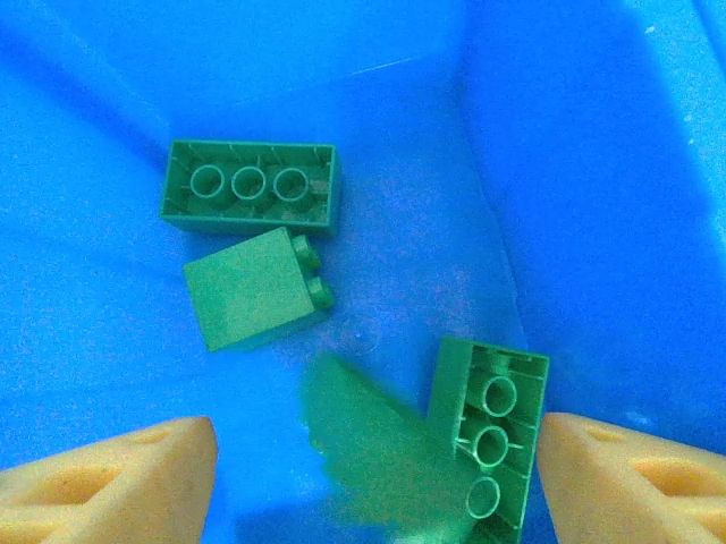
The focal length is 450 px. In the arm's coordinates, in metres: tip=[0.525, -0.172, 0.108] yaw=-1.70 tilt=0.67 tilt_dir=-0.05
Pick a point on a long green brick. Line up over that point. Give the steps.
Long green brick: pixel (250, 185)
Going straight down, the gripper lands at: (387, 409)
Gap right in the picture ≈ -0.051 m
Gap up in the picture ≈ 0.084 m
Picture right, in the arm's axes = (cos(yaw), sin(yaw)) = (cos(-1.70), sin(-1.70)) = (-0.129, -0.992)
Picture up, in the arm's axes = (-sin(yaw), cos(yaw)) = (0.992, -0.129)
Move = gap right × picture right + gap up × picture up = -0.051 × (-0.129, -0.992) + 0.084 × (0.992, -0.129) = (0.090, 0.040) m
Goal = tip + move = (0.525, -0.172) + (0.090, 0.040) = (0.615, -0.132) m
Distance to move = √(0.090² + 0.040²) = 0.098 m
Lined up before the move (within 0.02 m)? 0.098 ≥ 0.02, so no
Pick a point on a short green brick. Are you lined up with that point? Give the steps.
Short green brick: pixel (251, 286)
Going straight down, the gripper lands at: (387, 409)
Gap right in the picture ≈ -0.044 m
Gap up in the picture ≈ 0.042 m
Picture right, in the arm's axes = (cos(yaw), sin(yaw)) = (cos(-1.70), sin(-1.70)) = (-0.129, -0.992)
Picture up, in the arm's axes = (-sin(yaw), cos(yaw)) = (0.992, -0.129)
Move = gap right × picture right + gap up × picture up = -0.044 × (-0.129, -0.992) + 0.042 × (0.992, -0.129) = (0.047, 0.038) m
Goal = tip + move = (0.525, -0.172) + (0.047, 0.038) = (0.572, -0.134) m
Distance to move = √(0.047² + 0.038²) = 0.060 m
Lined up (within 0.02 m)? 0.060 ≥ 0.02, so no
